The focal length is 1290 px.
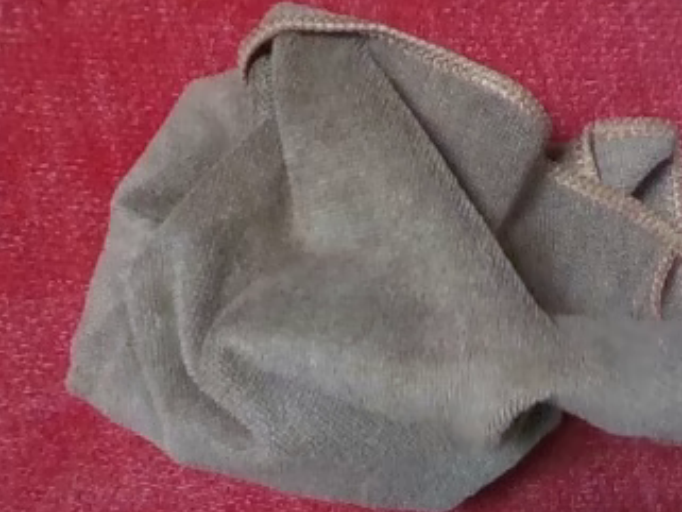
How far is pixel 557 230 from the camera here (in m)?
0.34

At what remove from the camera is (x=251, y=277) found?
31.6 cm

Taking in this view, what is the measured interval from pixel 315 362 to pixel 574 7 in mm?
154

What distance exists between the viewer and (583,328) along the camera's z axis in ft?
0.92

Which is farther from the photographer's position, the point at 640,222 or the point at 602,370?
the point at 640,222

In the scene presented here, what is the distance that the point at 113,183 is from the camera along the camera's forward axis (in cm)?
37.8

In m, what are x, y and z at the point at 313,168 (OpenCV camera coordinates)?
(-0.007, -0.021, 0.314)

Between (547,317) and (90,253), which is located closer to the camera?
(547,317)

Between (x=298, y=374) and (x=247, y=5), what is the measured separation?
134mm

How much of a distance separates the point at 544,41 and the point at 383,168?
0.345 ft

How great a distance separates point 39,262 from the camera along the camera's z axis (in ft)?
1.24

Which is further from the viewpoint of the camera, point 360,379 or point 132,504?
point 132,504

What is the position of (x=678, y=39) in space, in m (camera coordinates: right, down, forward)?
(0.100, -0.064, 0.384)

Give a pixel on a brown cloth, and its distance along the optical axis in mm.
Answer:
(379, 292), 296 mm

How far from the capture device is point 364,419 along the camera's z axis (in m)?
0.31

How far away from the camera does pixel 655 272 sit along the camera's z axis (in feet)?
1.19

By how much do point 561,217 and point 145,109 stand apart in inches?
4.95

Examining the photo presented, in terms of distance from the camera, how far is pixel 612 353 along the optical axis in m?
0.28
